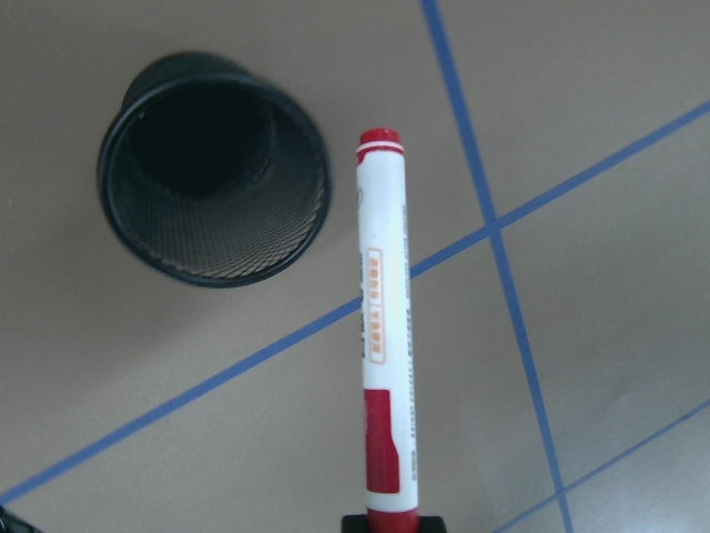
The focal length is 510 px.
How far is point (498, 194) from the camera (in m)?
0.362
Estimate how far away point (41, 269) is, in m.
0.298
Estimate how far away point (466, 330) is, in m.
0.430
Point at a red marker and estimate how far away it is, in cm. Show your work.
Pixel: (388, 363)
Edges: (362, 332), (411, 330)
Size in the image = √((411 − 362)² + (332 − 330)²) = 49 px
Physical size ≈ 1.3 cm
Depth = focal length × physical size / size in the image = 510 × 1.3 / 49 = 13.5 cm
